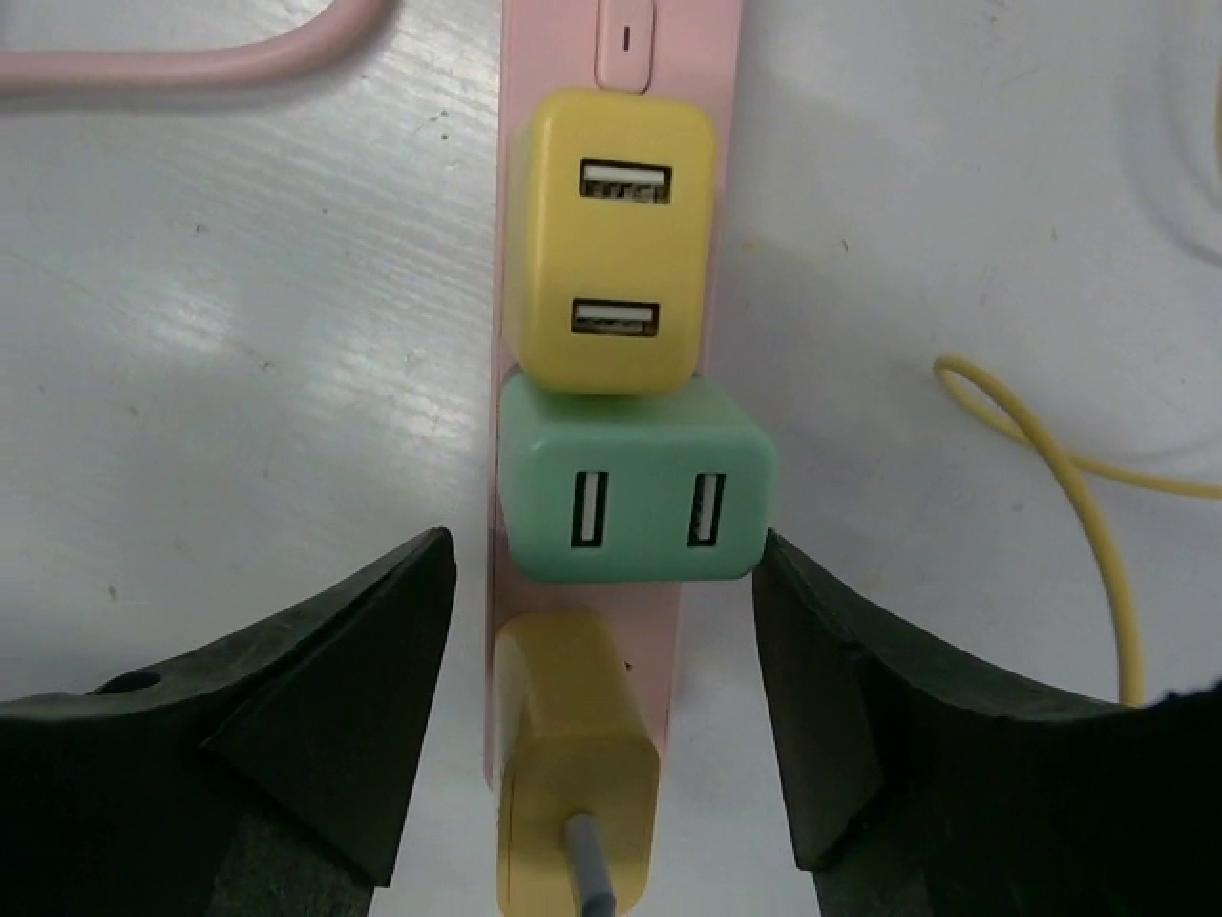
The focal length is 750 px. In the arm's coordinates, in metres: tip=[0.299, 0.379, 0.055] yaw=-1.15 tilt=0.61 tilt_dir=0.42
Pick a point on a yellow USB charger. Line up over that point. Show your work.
Yellow USB charger: at (615, 237)
Spot straight below the gripper: (607, 486)
Offset right in the image ~ 0.006 m
Offset up in the image ~ 0.059 m
Image right, in the arm's axes = (cos(yaw), sin(yaw)) = (cos(-1.15), sin(-1.15)) = (0.408, -0.913)
Image up, in the arm's axes = (-sin(yaw), cos(yaw)) = (0.913, 0.408)
Move = offset right * image right + offset up * image up = 0.006 * (0.408, -0.913) + 0.059 * (0.913, 0.408) = (0.056, 0.019) m
Goal = tip + move = (0.299, 0.379) + (0.056, 0.019) = (0.355, 0.398) m
Distance to move = sqrt(0.056**2 + 0.019**2) = 0.059 m
Lined up before the move (within 0.02 m)? 0.059 >= 0.02, so no
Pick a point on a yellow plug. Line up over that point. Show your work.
Yellow plug: at (573, 755)
Spot straight below the gripper: (607, 486)
Offset right in the image ~ -0.003 m
Offset up in the image ~ -0.025 m
Image right, in the arm's axes = (cos(yaw), sin(yaw)) = (cos(-1.15), sin(-1.15)) = (0.408, -0.913)
Image up, in the arm's axes = (-sin(yaw), cos(yaw)) = (0.913, 0.408)
Move = offset right * image right + offset up * image up = -0.003 * (0.408, -0.913) + (-0.025) * (0.913, 0.408) = (-0.024, -0.007) m
Goal = tip + move = (0.299, 0.379) + (-0.024, -0.007) = (0.275, 0.372) m
Distance to move = sqrt((-0.024)**2 + (-0.007)**2) = 0.025 m
Lined up before the move (within 0.02 m)? 0.025 >= 0.02, so no
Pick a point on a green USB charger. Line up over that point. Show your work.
Green USB charger: at (640, 503)
Spot straight below the gripper: (607, 486)
Offset right in the image ~ 0.008 m
Offset up in the image ~ 0.021 m (measured in the arm's xy plane; from this camera angle, the point appears below the landing spot)
Image right, in the arm's axes = (cos(yaw), sin(yaw)) = (cos(-1.15), sin(-1.15)) = (0.408, -0.913)
Image up, in the arm's axes = (-sin(yaw), cos(yaw)) = (0.913, 0.408)
Move = offset right * image right + offset up * image up = 0.008 * (0.408, -0.913) + 0.021 * (0.913, 0.408) = (0.022, 0.001) m
Goal = tip + move = (0.299, 0.379) + (0.022, 0.001) = (0.321, 0.380) m
Distance to move = sqrt(0.022**2 + 0.001**2) = 0.022 m
Lined up before the move (within 0.02 m)? 0.022 >= 0.02, so no
